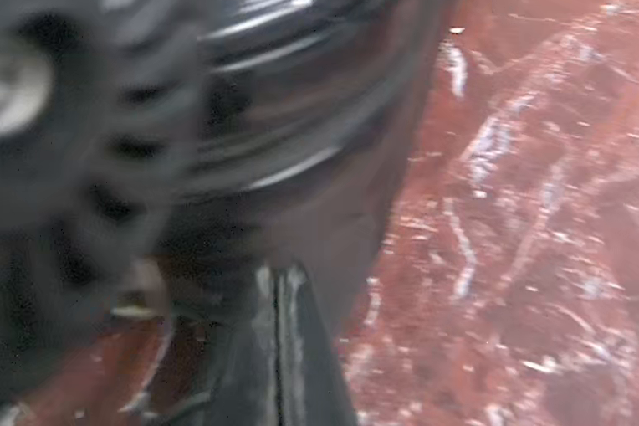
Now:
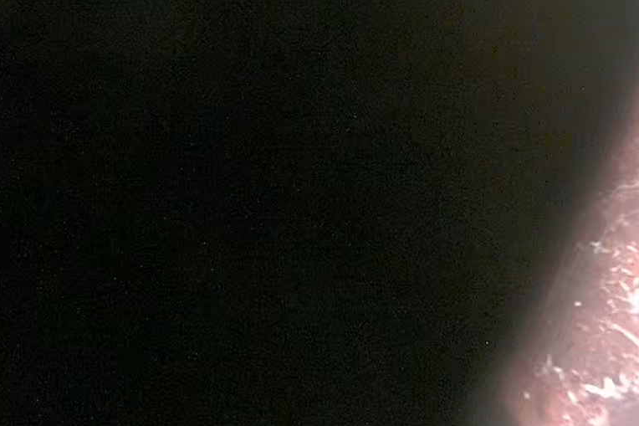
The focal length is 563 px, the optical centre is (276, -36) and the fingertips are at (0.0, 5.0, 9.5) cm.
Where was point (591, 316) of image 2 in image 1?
[543, 300]
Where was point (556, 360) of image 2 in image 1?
[502, 338]
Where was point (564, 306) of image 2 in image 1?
[517, 290]
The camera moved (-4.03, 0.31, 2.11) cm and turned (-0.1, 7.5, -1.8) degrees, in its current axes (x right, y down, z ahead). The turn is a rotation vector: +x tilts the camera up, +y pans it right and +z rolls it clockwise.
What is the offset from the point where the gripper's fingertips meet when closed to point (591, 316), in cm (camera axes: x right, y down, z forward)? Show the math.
Match in image 1: (543, 300)
Lens distortion: small
Corrected for the turn = (543, 300) rotated by (0.1, -7.5, 1.8) degrees = (447, 289)
Disparity in x = 447 - 591 = -144 px
Pixels from centre = 447 - 276 = 171 px
Depth = (focal length * move right - pixels from centre * move ahead) / disparity = (563 * (-4.03) - 171 * 2.11) / (-144) = (-2268.89 - 360.81) / (-144) = -2629.7 / (-144) = 18.3 cm
Right of the camera: about 10.3 cm
Down from the camera: about 10.8 cm
From the fingertips = (right, down, depth) - fingertips = (10.3, 10.8, 18.3) - (0.0, 5.0, 9.5) = (10.3, 5.8, 8.8) cm
Would the fingertips close on that exact spot? no
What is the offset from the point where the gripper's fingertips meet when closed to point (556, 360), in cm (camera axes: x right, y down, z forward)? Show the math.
Match in image 1: (502, 338)
Lens distortion: small
Corrected for the turn = (502, 338) rotated by (0.1, -7.5, 1.8) degrees = (409, 327)
Disparity in x = 409 - 556 = -147 px
Pixels from centre = 409 - 276 = 133 px
Depth = (focal length * move right - pixels from centre * move ahead) / disparity = (563 * (-4.03) - 133 * 2.11) / (-147) = (-2268.89 - 280.63) / (-147) = -2549.52 / (-147) = 17.3 cm
Right of the camera: about 8.6 cm
Down from the camera: about 11.4 cm
From the fingertips = (right, down, depth) - fingertips = (8.6, 11.4, 17.3) - (0.0, 5.0, 9.5) = (8.6, 6.4, 7.8) cm
Would the fingertips close on that exact spot? no
